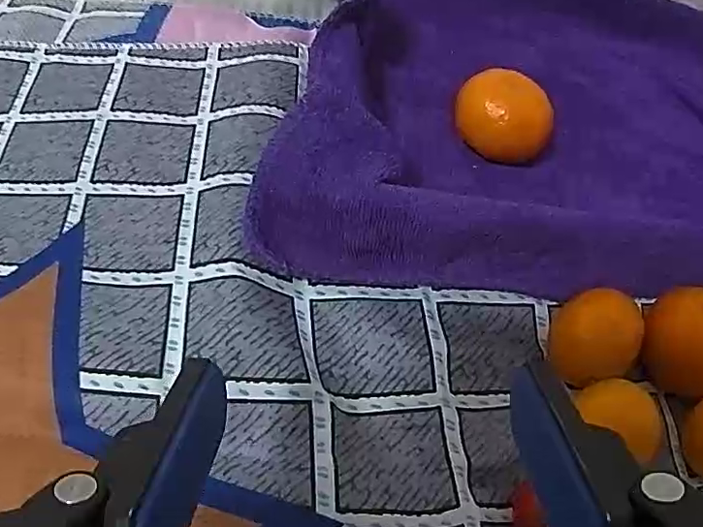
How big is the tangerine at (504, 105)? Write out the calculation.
True span ≈ 4.0 cm
Edge pixels: (504, 68), (504, 163)
Span in pixels = 163 − 68 = 95 px
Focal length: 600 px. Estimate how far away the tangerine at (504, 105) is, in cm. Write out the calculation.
Distance = focal length × true span / span in pixels = 600 × 4.0 / 95 = 25.3 cm
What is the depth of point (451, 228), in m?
0.183
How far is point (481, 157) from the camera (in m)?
0.247
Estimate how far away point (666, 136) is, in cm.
29.2
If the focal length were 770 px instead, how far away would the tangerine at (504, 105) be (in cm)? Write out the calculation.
Distance = focal length × true span / span in pixels = 770 × 4.0 / 95 = 32.4 cm
